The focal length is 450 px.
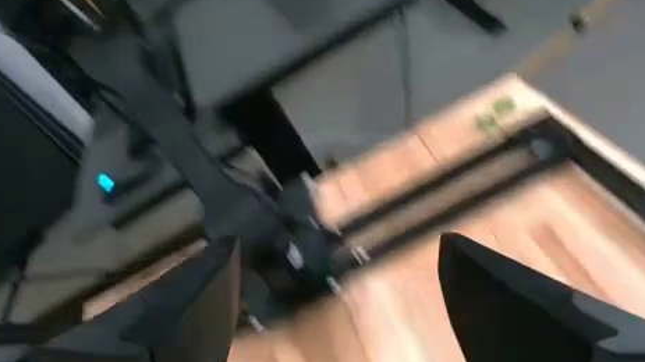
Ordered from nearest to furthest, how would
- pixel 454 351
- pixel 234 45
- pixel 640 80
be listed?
pixel 454 351 → pixel 234 45 → pixel 640 80

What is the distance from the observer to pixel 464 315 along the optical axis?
94mm

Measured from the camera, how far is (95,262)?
2.37m

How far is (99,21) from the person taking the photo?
47.4 centimetres

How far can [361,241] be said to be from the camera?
0.58 meters

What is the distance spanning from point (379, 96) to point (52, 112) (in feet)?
7.43

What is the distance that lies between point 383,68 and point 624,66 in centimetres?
108.0

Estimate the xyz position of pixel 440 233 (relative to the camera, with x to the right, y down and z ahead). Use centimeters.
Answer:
(14.1, 6.2, 54.8)

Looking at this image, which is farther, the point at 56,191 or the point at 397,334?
the point at 56,191

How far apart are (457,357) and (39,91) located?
336.4 cm

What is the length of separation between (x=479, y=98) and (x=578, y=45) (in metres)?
1.61

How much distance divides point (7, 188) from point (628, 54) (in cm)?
330.1

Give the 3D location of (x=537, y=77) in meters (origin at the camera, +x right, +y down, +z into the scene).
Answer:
(0.901, -0.438, 1.929)

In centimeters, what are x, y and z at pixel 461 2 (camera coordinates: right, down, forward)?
(75.7, -97.8, 247.7)

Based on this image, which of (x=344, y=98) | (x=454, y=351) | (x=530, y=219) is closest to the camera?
(x=454, y=351)

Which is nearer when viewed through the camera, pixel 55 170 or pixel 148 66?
pixel 148 66

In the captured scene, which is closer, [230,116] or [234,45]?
[230,116]

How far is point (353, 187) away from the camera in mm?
658

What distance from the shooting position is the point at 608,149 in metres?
0.51

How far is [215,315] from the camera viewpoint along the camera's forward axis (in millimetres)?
83

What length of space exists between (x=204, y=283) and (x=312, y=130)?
229.0 cm

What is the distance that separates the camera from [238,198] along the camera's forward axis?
47.3 centimetres

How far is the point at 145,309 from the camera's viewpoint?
0.07 metres
